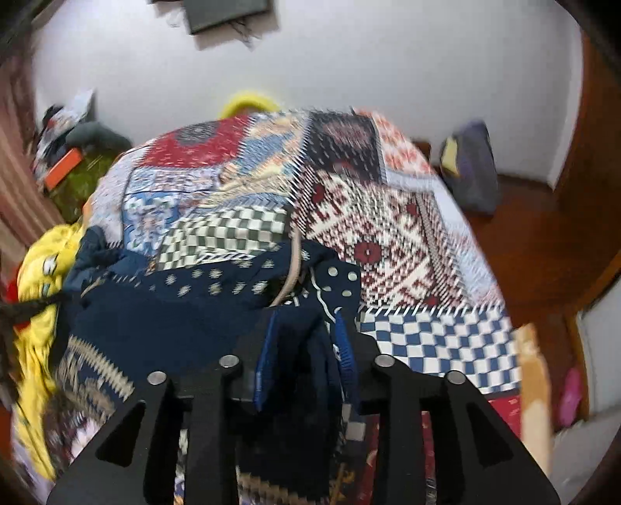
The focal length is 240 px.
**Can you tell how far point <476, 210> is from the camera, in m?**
0.974 metres

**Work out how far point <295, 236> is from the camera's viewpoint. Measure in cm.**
21.6 centimetres

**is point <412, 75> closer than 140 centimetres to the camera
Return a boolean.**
True

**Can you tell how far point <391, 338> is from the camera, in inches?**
7.8 inches

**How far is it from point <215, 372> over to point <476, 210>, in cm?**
131.6 centimetres

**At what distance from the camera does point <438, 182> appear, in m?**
0.362 metres

